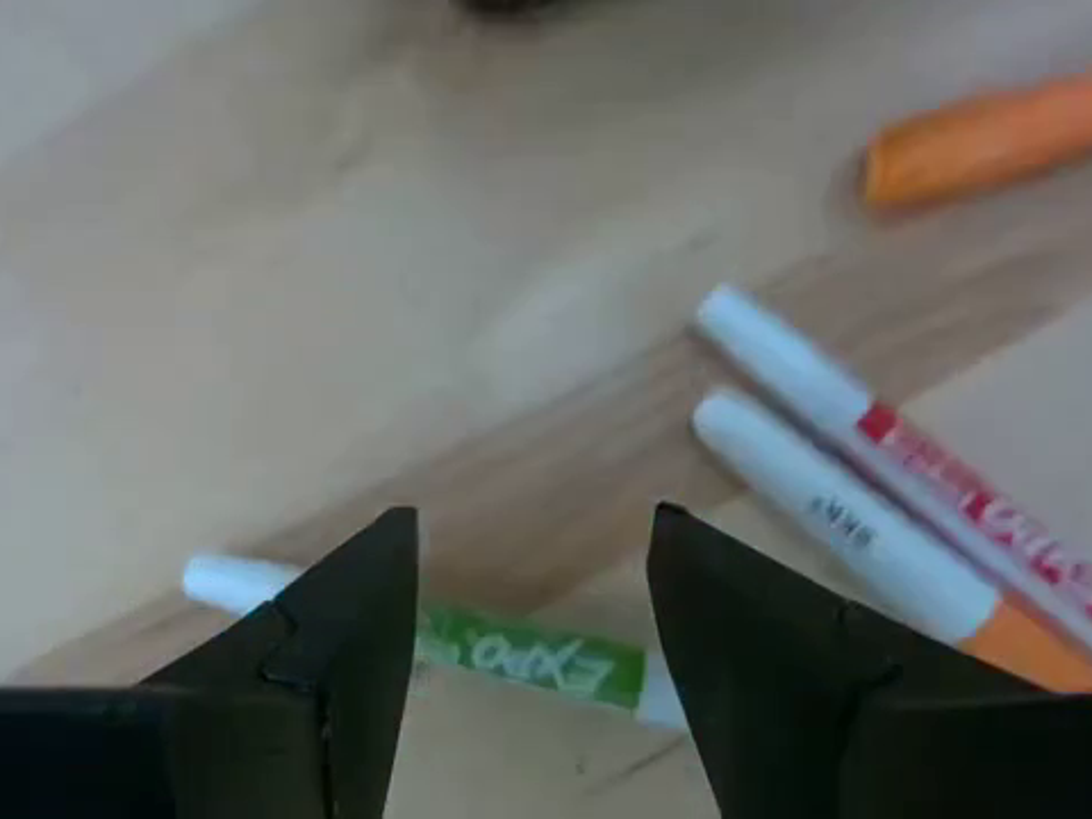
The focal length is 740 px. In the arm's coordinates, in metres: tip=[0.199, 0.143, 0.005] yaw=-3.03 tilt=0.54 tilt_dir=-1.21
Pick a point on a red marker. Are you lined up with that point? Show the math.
Red marker: at (979, 492)
Going straight down, the gripper lands at: (545, 544)
Gap right in the picture ≈ 0.066 m
Gap up in the picture ≈ 0.008 m
Picture right, in the arm's axes = (cos(yaw), sin(yaw)) = (cos(-3.03), sin(-3.03)) = (-0.994, -0.111)
Picture up, in the arm's axes = (-sin(yaw), cos(yaw)) = (0.111, -0.994)
Move = gap right * picture right + gap up * picture up = 0.066 * (-0.994, -0.111) + 0.008 * (0.111, -0.994) = (-0.065, -0.015) m
New position = tip + move = (0.199, 0.143) + (-0.065, -0.015) = (0.134, 0.128) m
Distance to move = sqrt((-0.065)^2 + (-0.015)^2) = 0.067 m
Lined up (within 0.02 m)? 0.067 >= 0.02, so no
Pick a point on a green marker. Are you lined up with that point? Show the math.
Green marker: at (522, 656)
Going straight down, the gripper lands at: (545, 544)
Gap right in the picture ≈ -0.004 m
Gap up in the picture ≈ -0.018 m
Picture right, in the arm's axes = (cos(yaw), sin(yaw)) = (cos(-3.03), sin(-3.03)) = (-0.994, -0.111)
Picture up, in the arm's axes = (-sin(yaw), cos(yaw)) = (0.111, -0.994)
Move = gap right * picture right + gap up * picture up = -0.004 * (-0.994, -0.111) + (-0.018) * (0.111, -0.994) = (0.002, 0.018) m
New position = tip + move = (0.199, 0.143) + (0.002, 0.018) = (0.201, 0.161) m
Distance to move = sqrt(0.002^2 + 0.018^2) = 0.018 m
Lined up (within 0.02 m)? 0.018 < 0.02, so yes
